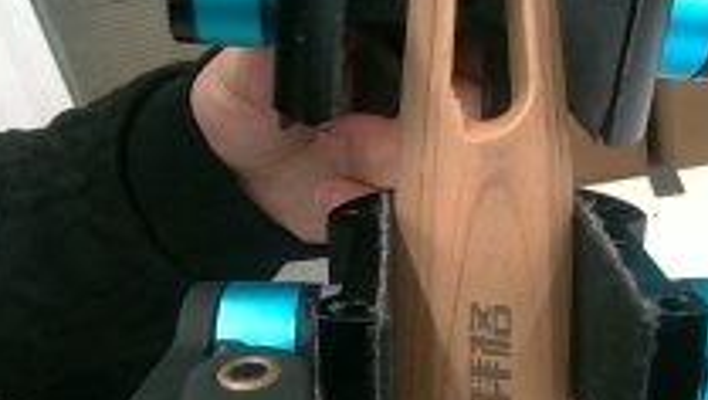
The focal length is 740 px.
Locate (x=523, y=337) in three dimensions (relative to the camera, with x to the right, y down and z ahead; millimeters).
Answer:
(21, 17, 90)

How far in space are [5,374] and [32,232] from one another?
0.078 metres

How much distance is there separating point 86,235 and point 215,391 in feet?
0.908

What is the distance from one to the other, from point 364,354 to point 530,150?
32 mm

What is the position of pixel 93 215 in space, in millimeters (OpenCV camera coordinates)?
(-110, 7, 319)

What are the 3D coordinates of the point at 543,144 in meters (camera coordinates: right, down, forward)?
(0.023, -0.007, 0.086)

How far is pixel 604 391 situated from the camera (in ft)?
0.277

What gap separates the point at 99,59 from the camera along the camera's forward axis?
2323 millimetres

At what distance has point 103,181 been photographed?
31.2 centimetres

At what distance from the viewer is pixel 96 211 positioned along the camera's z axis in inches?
12.52

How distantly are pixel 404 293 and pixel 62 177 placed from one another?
0.266m

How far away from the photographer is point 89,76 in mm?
2344

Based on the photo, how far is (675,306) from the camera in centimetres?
7.2

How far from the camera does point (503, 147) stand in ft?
0.280

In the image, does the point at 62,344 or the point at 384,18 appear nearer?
the point at 384,18

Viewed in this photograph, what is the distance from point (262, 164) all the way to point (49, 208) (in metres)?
0.116

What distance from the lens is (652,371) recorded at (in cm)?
7.2

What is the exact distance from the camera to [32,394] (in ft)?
1.250

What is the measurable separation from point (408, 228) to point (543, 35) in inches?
1.13
